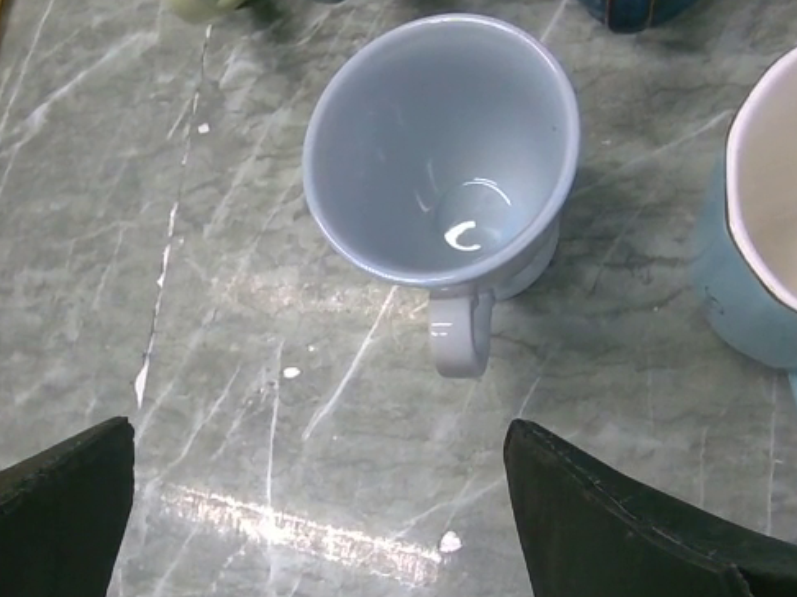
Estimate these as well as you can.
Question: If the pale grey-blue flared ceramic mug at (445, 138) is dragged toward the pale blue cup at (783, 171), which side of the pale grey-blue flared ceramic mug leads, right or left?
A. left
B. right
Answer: B

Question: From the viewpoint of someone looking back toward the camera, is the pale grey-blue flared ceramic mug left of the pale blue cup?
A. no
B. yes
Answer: A

